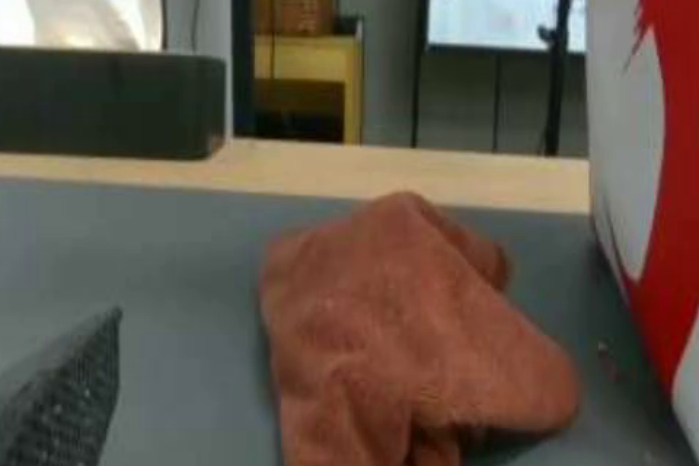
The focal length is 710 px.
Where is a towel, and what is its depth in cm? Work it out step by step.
Position in the image: (402, 353)
Endpoints: (276, 398), (511, 306)
Apparent span = sqrt((511 - 276)**2 + (398 - 306)**2) = 252 px
Physical span ~ 8.7 cm
Distance from the camera = focal length * physical span / apparent span = 710 * 8.7 / 252 = 24.5 cm
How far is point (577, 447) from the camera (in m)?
0.259
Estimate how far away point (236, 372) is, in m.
0.304
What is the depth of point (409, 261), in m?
0.249
